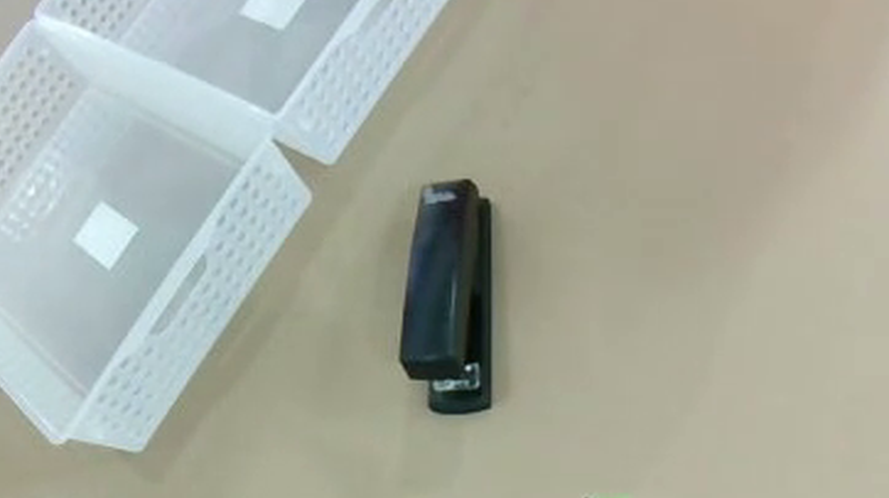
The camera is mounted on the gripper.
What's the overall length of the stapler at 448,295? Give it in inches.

4.7 inches.

